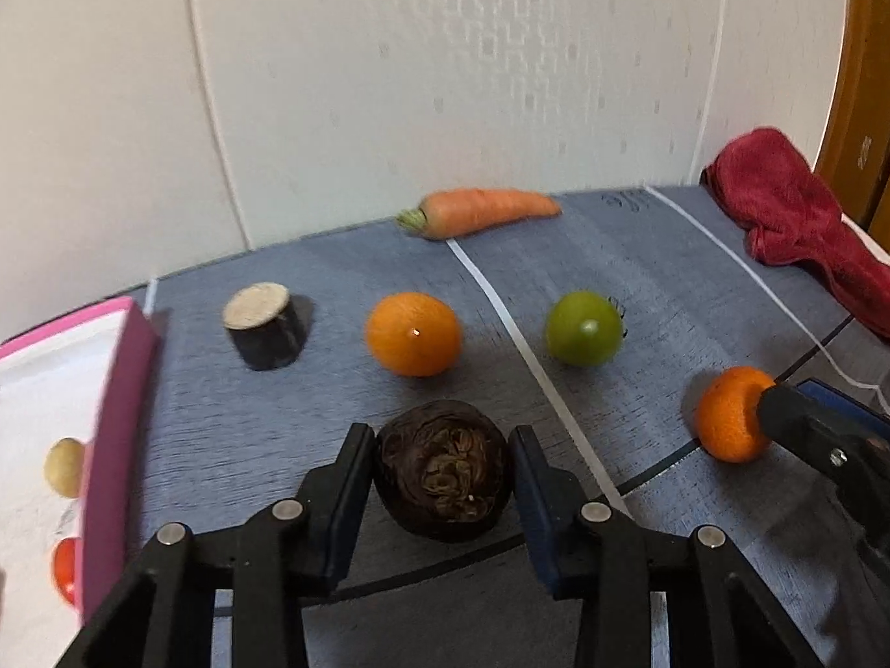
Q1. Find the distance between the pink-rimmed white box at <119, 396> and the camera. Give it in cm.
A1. The depth is 13.4cm.

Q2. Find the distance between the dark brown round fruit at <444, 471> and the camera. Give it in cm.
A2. The depth is 10.0cm.

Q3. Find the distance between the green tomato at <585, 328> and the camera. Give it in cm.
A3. The depth is 15.2cm.

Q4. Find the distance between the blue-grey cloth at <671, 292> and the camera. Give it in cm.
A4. The depth is 20.3cm.

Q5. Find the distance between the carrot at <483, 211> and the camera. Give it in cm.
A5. The depth is 23.1cm.

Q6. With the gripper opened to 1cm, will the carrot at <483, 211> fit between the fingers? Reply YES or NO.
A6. NO

